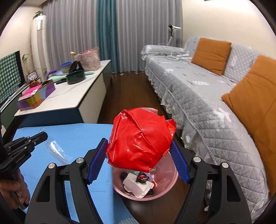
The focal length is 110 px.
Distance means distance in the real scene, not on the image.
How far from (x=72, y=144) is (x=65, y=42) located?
2.331 m

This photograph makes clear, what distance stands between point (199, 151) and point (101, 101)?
2.404 feet

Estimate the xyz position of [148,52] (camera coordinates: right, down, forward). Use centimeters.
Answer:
(16.3, -93.8, 142.5)

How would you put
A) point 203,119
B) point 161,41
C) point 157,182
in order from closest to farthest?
point 203,119, point 157,182, point 161,41

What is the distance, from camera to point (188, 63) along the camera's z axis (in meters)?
1.037

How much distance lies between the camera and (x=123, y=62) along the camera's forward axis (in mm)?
2004

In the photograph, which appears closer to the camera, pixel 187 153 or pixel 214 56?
pixel 187 153

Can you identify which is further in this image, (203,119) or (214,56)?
(214,56)

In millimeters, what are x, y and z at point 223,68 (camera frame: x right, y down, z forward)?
(852, -446, 727)

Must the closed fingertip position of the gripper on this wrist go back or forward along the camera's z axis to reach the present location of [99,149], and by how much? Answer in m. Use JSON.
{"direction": "back", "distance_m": 0.040}

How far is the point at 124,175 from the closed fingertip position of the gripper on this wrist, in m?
0.412

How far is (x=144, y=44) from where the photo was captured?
5.889 feet

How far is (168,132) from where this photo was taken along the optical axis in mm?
110

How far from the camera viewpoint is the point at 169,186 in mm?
263

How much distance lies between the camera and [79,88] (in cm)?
52.5

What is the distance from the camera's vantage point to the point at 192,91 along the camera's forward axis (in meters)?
0.474

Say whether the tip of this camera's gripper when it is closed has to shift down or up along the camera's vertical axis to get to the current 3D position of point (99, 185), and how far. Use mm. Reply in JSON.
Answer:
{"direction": "down", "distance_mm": 168}

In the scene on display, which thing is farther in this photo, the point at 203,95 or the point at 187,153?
the point at 203,95

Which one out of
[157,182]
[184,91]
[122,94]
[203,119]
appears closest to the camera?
[203,119]

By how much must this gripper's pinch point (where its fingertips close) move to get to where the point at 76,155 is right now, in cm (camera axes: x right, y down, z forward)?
(-21.9, 11.2, 17.9)

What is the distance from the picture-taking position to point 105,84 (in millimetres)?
993

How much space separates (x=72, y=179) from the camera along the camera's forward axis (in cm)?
5.0

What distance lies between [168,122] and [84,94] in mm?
463

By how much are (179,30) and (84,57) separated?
1973 mm

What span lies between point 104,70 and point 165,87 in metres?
0.582

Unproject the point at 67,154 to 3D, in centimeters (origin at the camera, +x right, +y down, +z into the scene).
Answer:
(-26.0, 15.2, 30.5)

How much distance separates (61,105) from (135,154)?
1.496 ft
